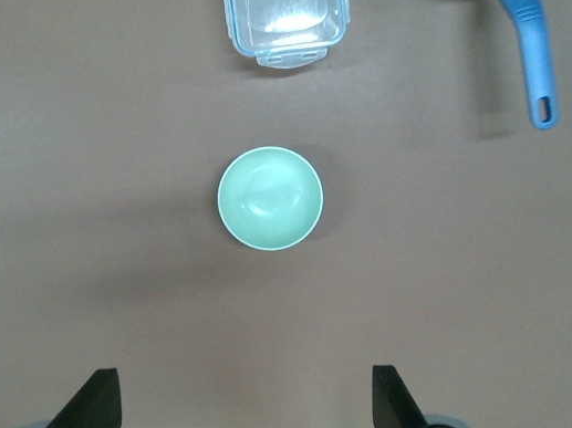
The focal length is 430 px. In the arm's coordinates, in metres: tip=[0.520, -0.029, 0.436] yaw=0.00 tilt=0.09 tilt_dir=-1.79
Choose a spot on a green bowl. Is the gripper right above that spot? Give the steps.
Green bowl: pixel (270, 194)
Going straight down, the gripper lands at: (269, 199)
Error right in the image ≈ 0.002 m
Error up in the image ≈ 0.008 m
Image right, in the arm's axes = (cos(yaw), sin(yaw)) = (cos(0.00), sin(0.00)) = (1.000, 0.000)
Image up, in the arm's axes = (-sin(yaw), cos(yaw)) = (0.000, 1.000)
Move = error right · image right + error up · image up = 0.002 · (1.000, 0.000) + 0.008 · (0.000, 1.000) = (0.002, 0.008) m
Target = tip + move = (0.520, -0.029) + (0.002, 0.008) = (0.522, -0.021) m
Length of the move = √(0.002² + 0.008²) = 0.008 m
Lined up (within 0.02 m)? 0.008 < 0.02, so yes
